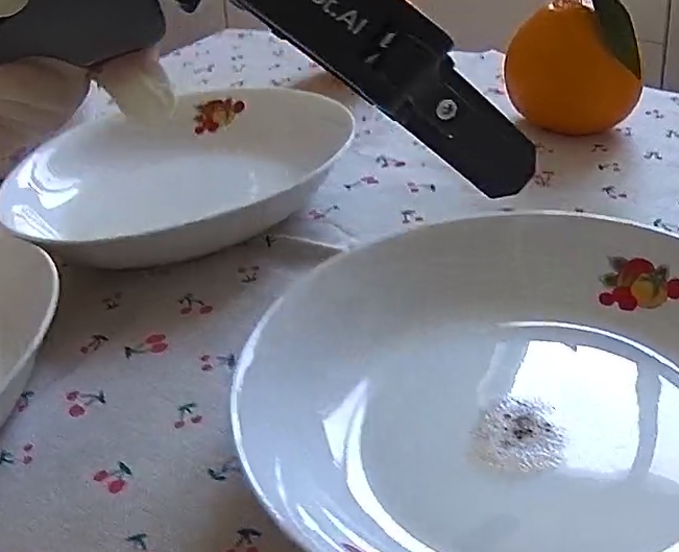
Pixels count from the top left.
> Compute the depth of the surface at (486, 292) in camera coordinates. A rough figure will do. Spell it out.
Eleven inches.
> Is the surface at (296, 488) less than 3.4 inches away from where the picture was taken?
No.
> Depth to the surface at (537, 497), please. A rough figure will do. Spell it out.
Eight inches.
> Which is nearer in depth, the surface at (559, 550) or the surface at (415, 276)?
The surface at (559, 550).
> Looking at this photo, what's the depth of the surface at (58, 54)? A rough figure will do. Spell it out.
Eight inches.
